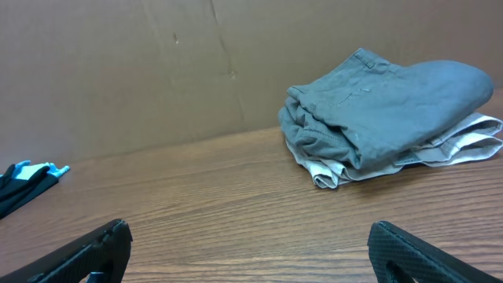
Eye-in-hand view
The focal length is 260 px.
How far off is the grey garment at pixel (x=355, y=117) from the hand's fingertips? 0.327 meters.
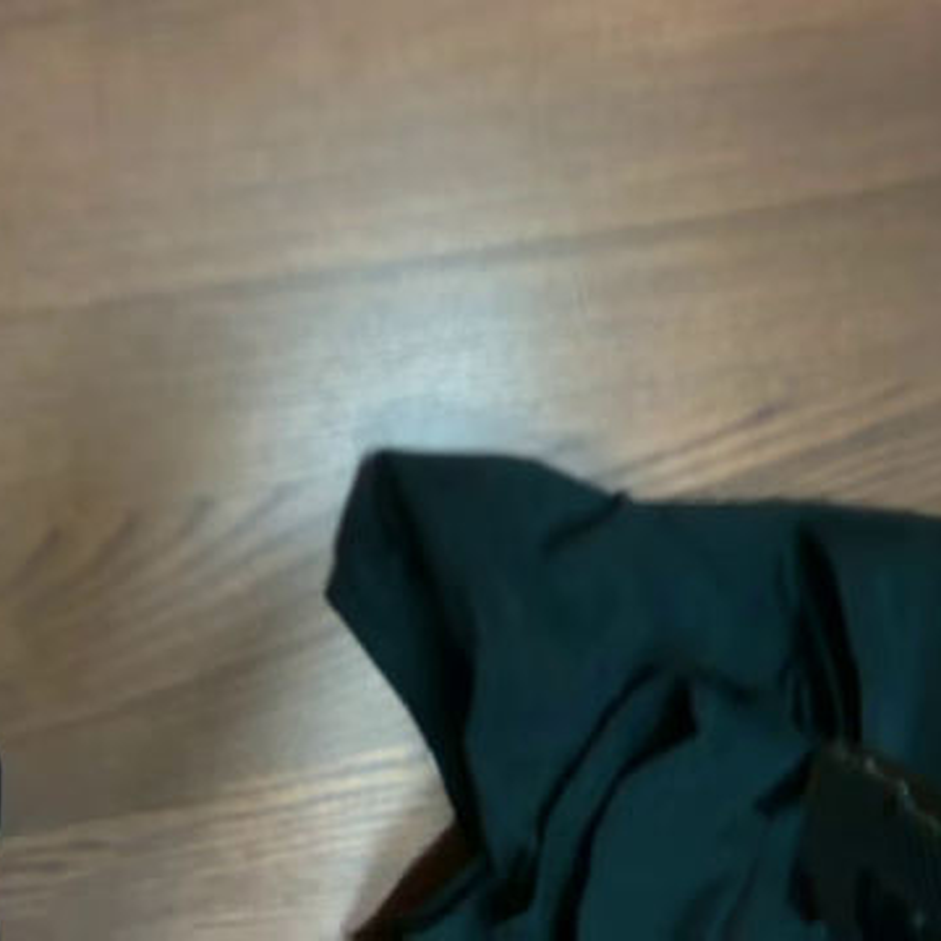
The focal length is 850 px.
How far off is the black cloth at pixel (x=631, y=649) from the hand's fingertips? 0.299 meters.
